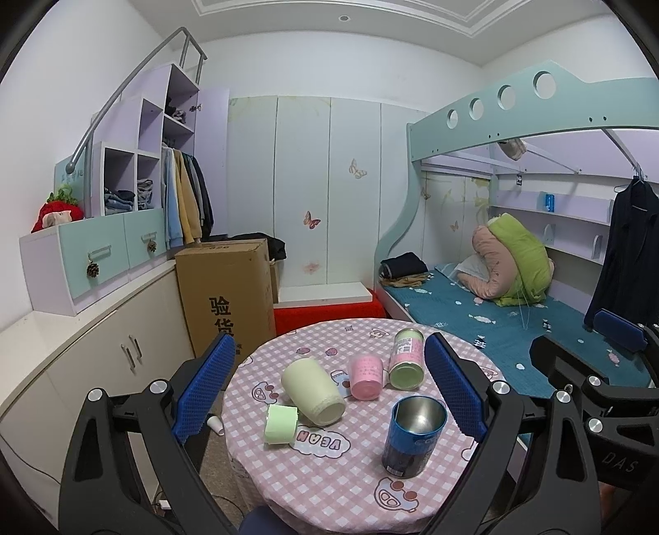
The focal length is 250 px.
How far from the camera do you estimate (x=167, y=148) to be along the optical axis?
3.554ft

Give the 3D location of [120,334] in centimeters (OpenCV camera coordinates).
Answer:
(-71.1, 23.8, 61.6)

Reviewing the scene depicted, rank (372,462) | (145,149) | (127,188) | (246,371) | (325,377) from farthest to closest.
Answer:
(145,149) > (127,188) > (246,371) > (325,377) > (372,462)

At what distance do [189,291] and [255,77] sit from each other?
5.354ft

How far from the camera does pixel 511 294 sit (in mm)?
1317

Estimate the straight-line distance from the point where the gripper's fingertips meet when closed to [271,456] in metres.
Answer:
0.298

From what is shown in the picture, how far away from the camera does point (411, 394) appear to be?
0.409m

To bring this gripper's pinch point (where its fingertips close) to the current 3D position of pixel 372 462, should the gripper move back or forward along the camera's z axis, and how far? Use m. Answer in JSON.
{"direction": "forward", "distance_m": 0.141}

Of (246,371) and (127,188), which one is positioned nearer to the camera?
(246,371)

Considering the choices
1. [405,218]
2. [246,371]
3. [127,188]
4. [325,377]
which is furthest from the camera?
[405,218]

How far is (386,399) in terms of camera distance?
402 millimetres

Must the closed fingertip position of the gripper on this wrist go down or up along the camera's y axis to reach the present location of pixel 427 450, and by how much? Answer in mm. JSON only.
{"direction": "down", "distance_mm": 180}

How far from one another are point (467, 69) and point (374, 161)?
1569 millimetres

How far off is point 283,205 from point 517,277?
1.691 meters

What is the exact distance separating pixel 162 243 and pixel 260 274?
57.3cm

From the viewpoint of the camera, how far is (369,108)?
1686 millimetres

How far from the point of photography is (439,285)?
69.03 inches

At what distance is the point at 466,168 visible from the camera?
1844mm

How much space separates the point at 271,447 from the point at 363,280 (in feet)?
5.779

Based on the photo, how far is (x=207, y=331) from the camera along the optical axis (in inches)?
46.71

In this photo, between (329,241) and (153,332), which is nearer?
(153,332)

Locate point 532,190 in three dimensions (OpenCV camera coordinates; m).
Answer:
(1.629, -0.597, 1.482)

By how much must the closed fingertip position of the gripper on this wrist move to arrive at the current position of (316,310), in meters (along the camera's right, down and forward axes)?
(-0.088, 0.257, 1.459)

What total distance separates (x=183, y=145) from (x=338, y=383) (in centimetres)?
185.0

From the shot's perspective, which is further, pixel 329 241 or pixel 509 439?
pixel 329 241

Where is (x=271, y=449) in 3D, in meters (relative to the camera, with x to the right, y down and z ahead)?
(-0.087, 0.274, 0.296)

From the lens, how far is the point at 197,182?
140.6 cm
